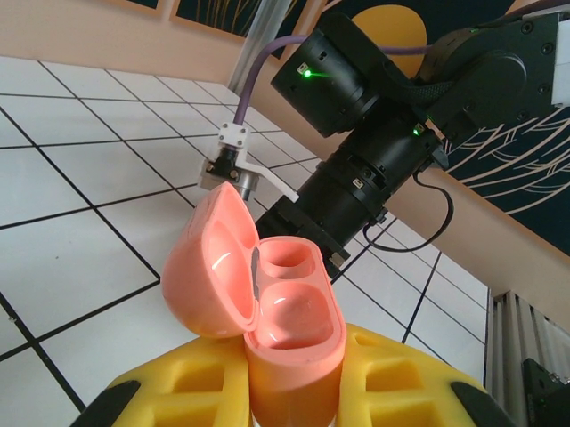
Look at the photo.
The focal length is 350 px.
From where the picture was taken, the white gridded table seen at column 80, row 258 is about 27.6 cm away.
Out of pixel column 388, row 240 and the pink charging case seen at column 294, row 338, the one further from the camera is pixel column 388, row 240.
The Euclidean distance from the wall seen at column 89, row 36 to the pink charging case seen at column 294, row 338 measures 61.0 cm.
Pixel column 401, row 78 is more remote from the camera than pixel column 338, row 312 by 14.9 cm.
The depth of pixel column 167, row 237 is 34.0 cm.
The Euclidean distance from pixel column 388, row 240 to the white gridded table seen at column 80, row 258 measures 45.0 cm.
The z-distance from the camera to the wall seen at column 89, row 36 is 52.2 cm.
